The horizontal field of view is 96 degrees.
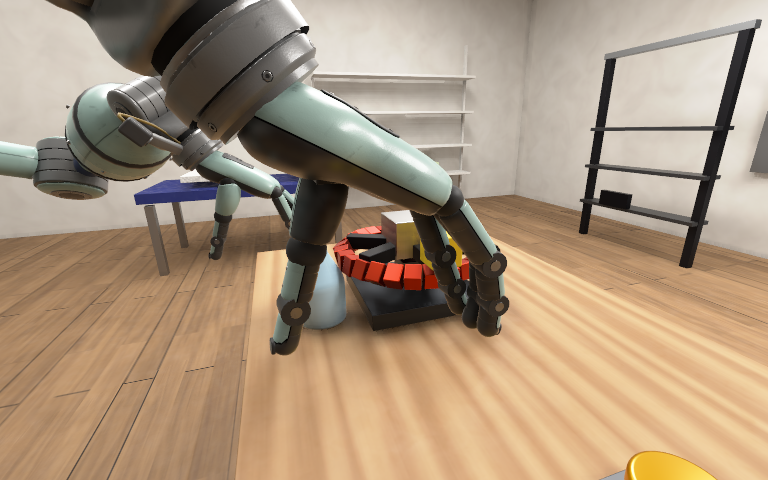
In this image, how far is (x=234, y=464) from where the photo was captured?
1.213 m

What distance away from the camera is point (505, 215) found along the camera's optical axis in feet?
14.874

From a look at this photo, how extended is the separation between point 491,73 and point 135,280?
203.66 inches

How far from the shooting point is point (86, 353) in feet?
6.069

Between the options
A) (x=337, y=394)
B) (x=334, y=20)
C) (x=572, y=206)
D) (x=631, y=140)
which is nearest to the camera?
(x=337, y=394)

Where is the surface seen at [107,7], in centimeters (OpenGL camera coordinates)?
(-9.9, 8.4, -12.5)

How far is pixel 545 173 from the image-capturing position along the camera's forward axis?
5.193 m

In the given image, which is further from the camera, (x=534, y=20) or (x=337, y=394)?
(x=534, y=20)

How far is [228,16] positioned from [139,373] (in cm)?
207.0

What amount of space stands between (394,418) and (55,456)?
5.189 feet

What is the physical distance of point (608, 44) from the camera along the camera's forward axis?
4034 millimetres

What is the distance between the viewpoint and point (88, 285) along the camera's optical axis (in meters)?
2.689

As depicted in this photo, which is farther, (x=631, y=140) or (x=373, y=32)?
(x=373, y=32)

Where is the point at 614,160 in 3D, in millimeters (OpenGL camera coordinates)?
(2743, 946, -4122)

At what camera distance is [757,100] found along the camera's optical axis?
2866 mm

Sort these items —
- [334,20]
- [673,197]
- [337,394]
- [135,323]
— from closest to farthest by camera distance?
[337,394]
[135,323]
[673,197]
[334,20]

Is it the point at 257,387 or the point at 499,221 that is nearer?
the point at 257,387

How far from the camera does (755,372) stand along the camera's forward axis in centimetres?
47.4

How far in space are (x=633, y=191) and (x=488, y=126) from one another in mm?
2268

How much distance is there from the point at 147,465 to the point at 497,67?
5801mm

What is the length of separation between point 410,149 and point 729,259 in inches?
158.14

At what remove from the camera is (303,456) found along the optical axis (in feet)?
1.200

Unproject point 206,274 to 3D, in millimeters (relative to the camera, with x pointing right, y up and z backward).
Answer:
(-1460, -284, -2850)
